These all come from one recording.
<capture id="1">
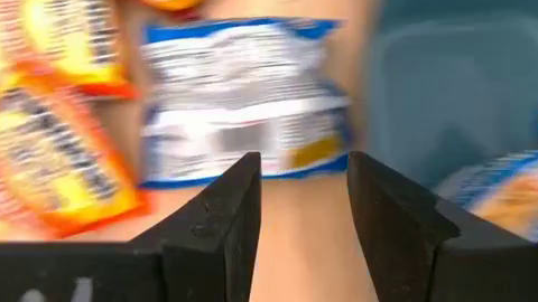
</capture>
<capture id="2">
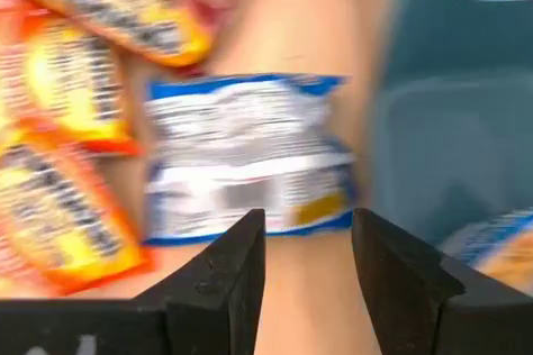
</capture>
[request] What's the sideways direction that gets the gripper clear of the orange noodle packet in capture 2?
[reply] Right
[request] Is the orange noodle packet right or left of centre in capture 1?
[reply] Left
